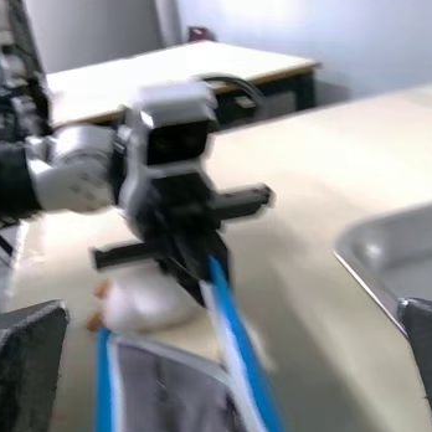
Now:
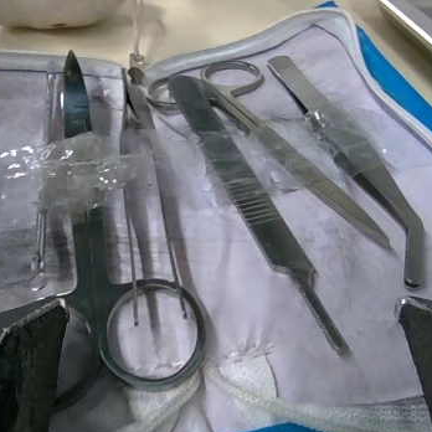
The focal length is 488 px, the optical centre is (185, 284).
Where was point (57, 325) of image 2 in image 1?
on the gripper
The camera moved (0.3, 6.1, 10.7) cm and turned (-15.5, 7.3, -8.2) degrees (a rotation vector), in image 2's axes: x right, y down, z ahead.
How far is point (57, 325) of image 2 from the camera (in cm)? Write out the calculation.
In image 1: it moves with the camera, so can't triangulate
Depth by eye ~ 9.3 cm
